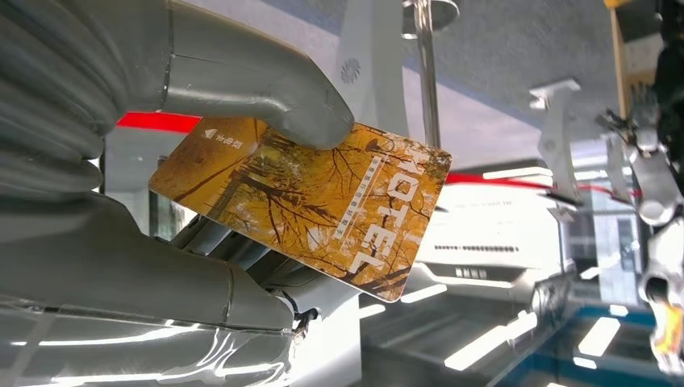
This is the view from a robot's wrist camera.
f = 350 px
The range from the camera to point (651, 267) is 1.3 metres.
